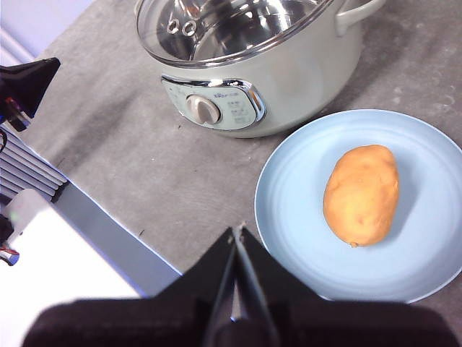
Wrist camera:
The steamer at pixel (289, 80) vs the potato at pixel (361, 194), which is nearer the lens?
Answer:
potato
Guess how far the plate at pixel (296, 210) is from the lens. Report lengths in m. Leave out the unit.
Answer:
0.342
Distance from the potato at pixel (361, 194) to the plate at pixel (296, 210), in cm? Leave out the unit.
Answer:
8.5
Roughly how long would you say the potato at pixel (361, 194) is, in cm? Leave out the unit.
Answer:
8.8
